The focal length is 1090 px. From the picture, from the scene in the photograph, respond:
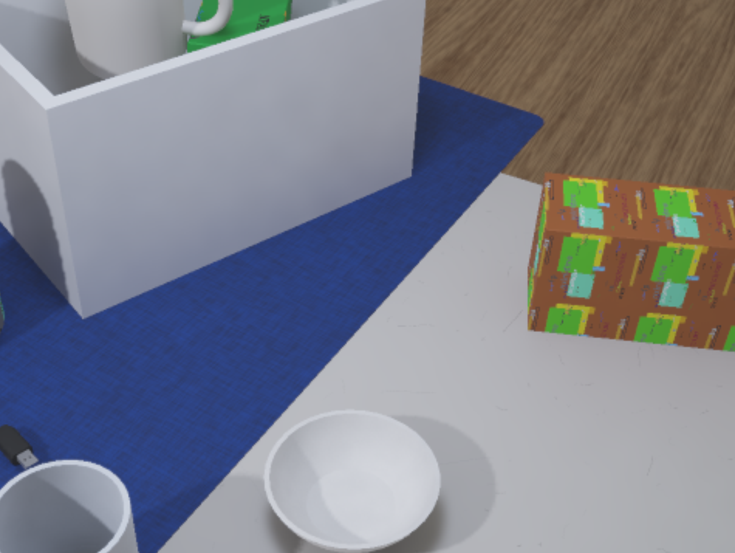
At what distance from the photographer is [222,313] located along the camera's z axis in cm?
77.4

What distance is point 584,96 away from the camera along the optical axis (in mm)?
2730

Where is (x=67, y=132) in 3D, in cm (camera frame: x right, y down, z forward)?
(-18.4, -8.8, 67.2)

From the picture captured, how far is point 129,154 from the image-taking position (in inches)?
27.99

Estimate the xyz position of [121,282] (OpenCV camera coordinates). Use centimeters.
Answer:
(-17.3, 0.4, 76.8)

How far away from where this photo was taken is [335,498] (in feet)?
2.133

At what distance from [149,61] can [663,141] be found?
2.017 metres

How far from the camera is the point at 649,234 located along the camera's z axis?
0.714m

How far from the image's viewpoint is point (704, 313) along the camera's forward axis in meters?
0.746

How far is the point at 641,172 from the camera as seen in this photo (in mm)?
2487

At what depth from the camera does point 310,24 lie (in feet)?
2.458

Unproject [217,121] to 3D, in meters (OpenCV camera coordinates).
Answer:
(-0.102, -0.105, 0.744)

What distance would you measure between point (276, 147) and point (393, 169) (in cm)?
13.2

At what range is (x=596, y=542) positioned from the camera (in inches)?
25.11
